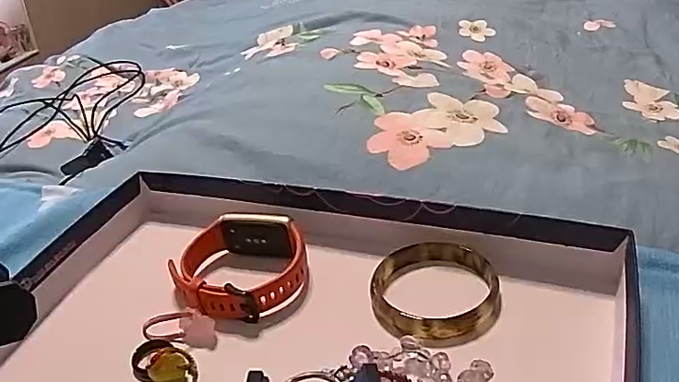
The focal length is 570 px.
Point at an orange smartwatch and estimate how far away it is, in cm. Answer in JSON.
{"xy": [270, 236], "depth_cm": 30.2}
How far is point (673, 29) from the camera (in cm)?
86.7
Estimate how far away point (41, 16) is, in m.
2.215
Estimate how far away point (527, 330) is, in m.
0.242
